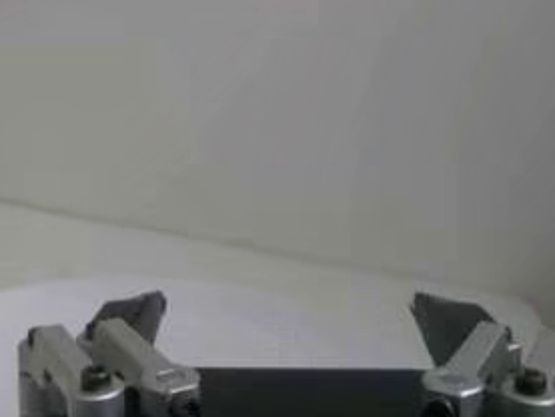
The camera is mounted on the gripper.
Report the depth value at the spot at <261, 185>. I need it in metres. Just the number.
0.58
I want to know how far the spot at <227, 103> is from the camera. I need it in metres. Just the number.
0.56
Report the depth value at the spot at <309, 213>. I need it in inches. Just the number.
23
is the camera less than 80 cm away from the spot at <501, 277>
yep
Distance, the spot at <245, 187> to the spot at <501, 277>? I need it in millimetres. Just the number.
244
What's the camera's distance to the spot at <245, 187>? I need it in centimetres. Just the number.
59
